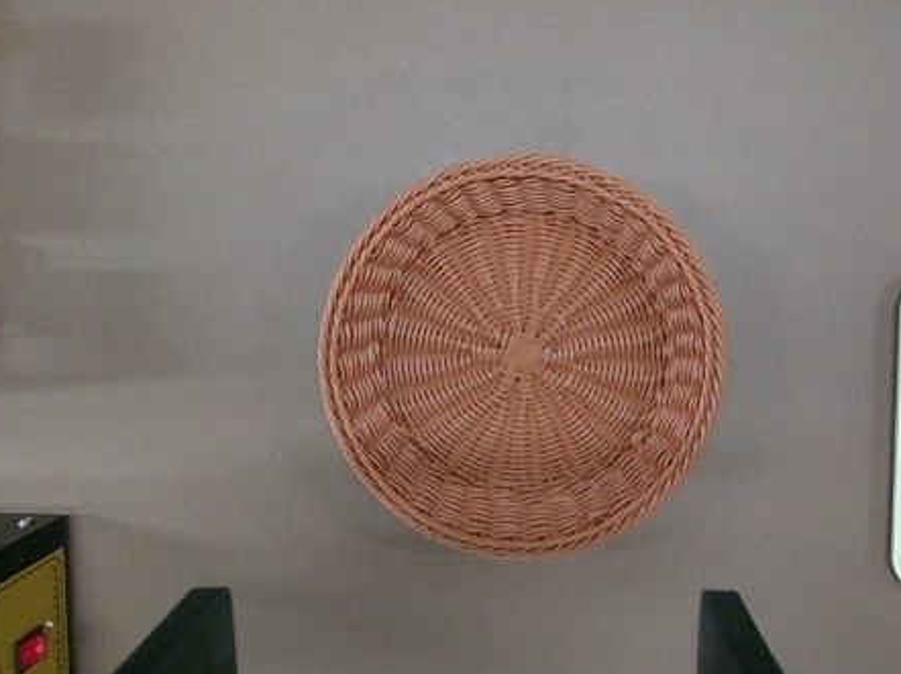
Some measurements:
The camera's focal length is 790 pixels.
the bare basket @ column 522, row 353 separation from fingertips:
17.7 inches
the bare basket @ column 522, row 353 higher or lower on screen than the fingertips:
higher
